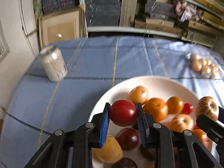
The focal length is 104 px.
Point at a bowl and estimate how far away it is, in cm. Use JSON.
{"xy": [158, 83], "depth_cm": 23.4}
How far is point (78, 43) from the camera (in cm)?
39.8
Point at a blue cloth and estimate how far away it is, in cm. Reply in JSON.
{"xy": [89, 58], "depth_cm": 32.9}
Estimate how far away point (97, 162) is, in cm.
11.5
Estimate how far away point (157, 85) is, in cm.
23.5
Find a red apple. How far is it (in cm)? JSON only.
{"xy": [123, 112], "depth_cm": 9.9}
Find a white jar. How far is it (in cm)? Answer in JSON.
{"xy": [54, 64], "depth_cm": 21.7}
